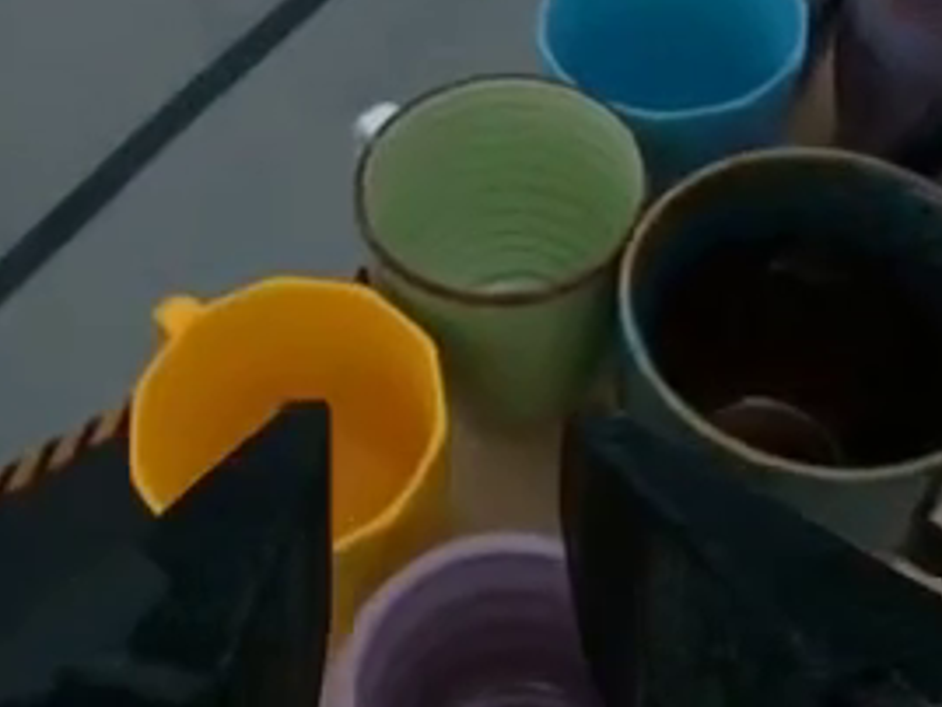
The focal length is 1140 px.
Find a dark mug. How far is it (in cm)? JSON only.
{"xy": [824, 337], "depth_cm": 32.9}
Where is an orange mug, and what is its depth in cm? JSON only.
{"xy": [302, 337], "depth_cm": 33.8}
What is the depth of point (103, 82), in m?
2.01
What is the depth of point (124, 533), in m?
1.48
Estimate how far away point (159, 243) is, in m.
1.77
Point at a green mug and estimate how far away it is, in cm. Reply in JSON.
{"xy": [499, 180], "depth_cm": 36.1}
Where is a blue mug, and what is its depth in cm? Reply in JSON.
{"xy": [670, 8], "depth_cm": 39.8}
